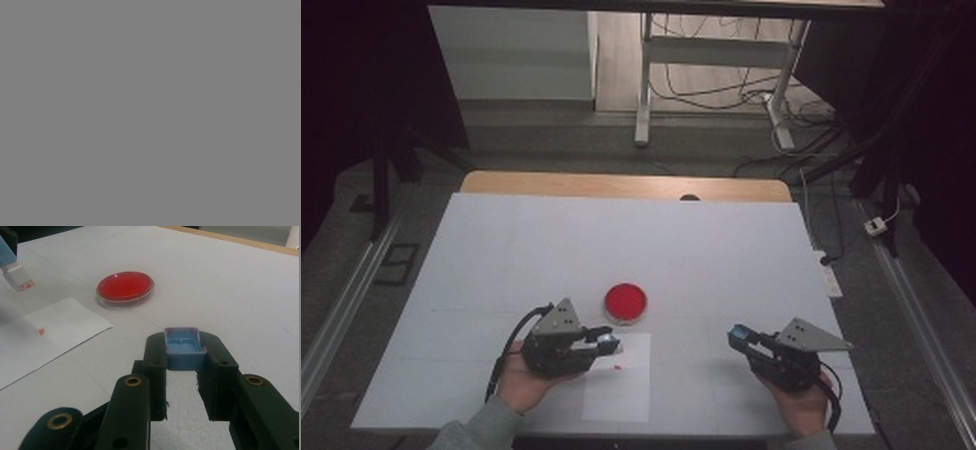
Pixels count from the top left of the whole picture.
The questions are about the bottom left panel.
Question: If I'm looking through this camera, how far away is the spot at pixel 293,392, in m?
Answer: 0.155 m.

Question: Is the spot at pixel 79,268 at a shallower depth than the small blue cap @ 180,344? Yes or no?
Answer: No.

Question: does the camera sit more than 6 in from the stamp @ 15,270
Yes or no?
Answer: Yes.

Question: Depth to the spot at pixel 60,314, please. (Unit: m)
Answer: 0.271 m.

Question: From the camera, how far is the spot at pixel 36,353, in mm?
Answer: 220 mm.

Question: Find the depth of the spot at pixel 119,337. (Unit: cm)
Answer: 22.6 cm.

